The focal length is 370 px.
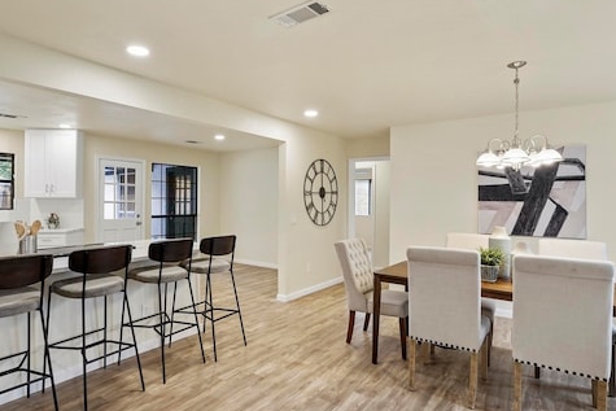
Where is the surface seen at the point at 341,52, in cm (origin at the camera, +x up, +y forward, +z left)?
(113, 277, -23)

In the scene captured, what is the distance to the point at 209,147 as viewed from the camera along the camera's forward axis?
711 centimetres

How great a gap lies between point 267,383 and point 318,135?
12.7 feet

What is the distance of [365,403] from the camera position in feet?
8.73

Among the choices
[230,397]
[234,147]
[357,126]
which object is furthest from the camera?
[234,147]

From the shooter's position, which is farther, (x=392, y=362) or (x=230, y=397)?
(x=392, y=362)

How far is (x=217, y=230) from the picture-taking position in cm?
798

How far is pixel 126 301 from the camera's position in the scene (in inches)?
114

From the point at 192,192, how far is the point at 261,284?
268 cm

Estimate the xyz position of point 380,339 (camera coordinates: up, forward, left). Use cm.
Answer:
(-136, 396, -72)

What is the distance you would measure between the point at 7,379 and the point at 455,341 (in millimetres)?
3109

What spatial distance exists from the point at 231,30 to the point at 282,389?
2.54m

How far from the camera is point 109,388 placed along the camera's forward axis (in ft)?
8.61

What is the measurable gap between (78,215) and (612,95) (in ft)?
22.0

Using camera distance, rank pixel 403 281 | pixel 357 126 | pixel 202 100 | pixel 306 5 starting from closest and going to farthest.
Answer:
pixel 306 5 < pixel 403 281 < pixel 202 100 < pixel 357 126

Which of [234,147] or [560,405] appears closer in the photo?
[560,405]

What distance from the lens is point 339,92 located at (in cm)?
379

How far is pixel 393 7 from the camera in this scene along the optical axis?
2.13 metres

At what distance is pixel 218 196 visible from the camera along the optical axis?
7995mm

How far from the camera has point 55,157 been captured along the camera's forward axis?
16.5 ft

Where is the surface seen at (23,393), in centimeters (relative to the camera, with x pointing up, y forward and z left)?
(-132, 246, 200)

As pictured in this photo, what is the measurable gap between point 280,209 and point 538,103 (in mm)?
3217

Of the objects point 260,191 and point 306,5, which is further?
point 260,191
